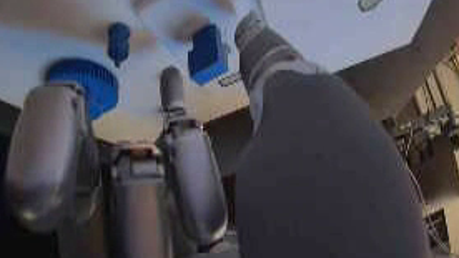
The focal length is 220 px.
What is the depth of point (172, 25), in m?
0.131
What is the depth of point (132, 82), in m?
0.179
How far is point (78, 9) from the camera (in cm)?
10.8
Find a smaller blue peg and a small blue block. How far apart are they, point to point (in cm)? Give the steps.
Smaller blue peg: at (117, 42), depth ≈ 12.4 cm
Small blue block: at (208, 54), depth ≈ 13.0 cm
Gap across the image ≈ 5.7 cm
Depth gap = 13.0 - 12.4 = 0.6 cm
Total distance = sqrt(gap across the image^2 + depth gap^2) = sqrt(5.7^2 + 0.6^2) = 5.7 cm
